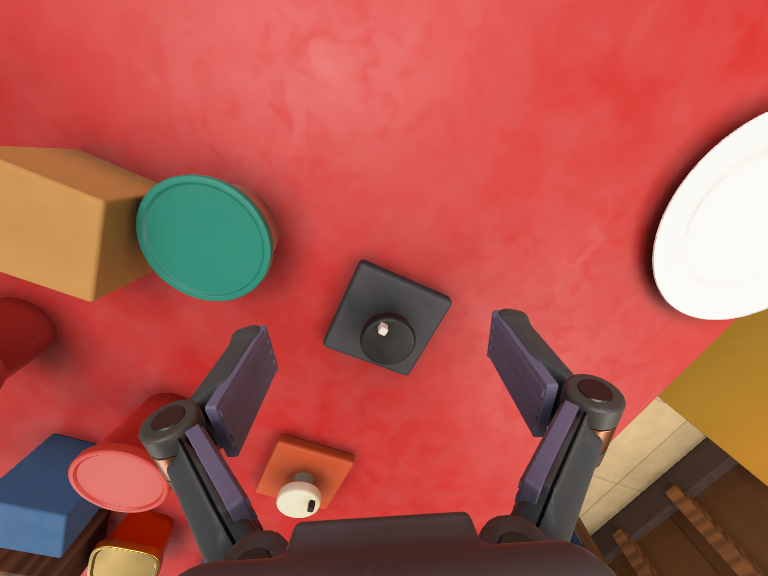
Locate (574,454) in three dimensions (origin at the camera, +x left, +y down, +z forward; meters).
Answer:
(-0.047, 0.042, 0.075)

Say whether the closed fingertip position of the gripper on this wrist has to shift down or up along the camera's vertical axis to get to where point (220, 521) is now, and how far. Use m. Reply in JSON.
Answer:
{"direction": "down", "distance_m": 0.028}

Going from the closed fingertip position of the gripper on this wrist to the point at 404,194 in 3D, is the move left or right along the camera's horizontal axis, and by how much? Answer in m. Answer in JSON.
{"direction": "right", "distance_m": 0.021}

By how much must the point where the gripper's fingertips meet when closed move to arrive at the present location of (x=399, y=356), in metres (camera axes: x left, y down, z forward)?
(-0.017, 0.046, 0.168)

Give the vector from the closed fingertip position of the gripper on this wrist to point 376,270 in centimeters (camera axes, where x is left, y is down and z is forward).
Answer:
(0.6, -4.1, 17.0)

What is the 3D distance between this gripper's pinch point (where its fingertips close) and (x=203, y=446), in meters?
0.07

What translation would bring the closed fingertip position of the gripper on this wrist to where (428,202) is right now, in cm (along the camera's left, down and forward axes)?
(-4.5, -10.8, 16.2)

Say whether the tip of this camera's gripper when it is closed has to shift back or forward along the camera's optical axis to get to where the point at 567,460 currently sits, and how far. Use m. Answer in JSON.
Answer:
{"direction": "back", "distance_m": 0.065}

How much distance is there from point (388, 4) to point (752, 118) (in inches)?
13.74

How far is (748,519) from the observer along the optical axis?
1.40 meters

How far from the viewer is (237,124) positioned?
0.26 metres

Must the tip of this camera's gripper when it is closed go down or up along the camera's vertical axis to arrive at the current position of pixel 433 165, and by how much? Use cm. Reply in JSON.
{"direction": "up", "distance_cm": 13.9}

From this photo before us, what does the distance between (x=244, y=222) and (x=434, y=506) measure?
511 mm

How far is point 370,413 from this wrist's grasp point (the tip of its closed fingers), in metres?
0.30

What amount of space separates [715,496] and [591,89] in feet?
7.57

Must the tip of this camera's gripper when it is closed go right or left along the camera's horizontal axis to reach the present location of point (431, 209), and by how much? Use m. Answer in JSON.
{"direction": "right", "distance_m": 0.049}

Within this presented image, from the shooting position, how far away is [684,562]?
1529 mm

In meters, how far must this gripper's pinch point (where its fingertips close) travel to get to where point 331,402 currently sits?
0.29

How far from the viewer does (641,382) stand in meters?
0.40

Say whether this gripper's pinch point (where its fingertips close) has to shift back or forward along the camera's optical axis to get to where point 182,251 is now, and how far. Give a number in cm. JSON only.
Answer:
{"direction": "forward", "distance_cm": 11.2}
